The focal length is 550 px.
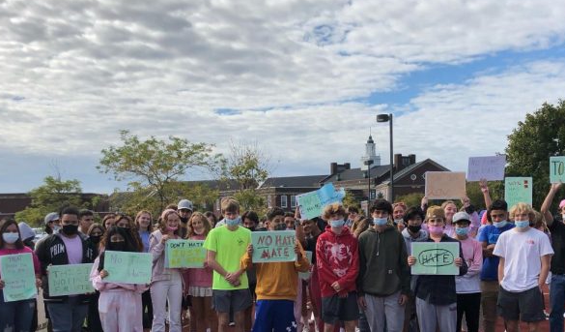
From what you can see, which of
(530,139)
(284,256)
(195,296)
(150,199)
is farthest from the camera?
(530,139)

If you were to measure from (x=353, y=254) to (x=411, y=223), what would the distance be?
815 mm

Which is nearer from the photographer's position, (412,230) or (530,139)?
(412,230)

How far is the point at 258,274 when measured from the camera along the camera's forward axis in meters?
6.80

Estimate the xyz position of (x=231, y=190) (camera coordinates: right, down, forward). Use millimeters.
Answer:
(-3288, 1591, 36166)

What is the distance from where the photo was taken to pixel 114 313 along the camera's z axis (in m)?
6.87

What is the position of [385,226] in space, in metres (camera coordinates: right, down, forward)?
(1.23, 0.71, 6.49)

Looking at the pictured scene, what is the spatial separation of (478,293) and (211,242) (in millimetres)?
3362

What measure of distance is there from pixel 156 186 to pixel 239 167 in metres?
4.59

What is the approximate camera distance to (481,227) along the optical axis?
7.16 m

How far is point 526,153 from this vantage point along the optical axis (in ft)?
121

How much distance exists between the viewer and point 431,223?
6.38 meters

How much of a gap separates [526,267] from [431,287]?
111 cm

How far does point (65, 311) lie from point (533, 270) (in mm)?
5838

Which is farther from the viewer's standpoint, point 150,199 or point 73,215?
point 150,199

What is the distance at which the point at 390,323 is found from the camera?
6436 millimetres

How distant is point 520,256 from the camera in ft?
20.3

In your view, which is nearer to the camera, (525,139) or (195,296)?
(195,296)

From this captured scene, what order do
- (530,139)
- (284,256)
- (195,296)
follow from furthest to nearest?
1. (530,139)
2. (195,296)
3. (284,256)

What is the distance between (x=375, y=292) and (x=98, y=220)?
5.07 meters

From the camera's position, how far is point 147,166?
3079cm

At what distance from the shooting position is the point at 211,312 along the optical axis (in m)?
7.83

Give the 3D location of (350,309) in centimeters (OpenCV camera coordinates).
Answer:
(81, 170, 650)
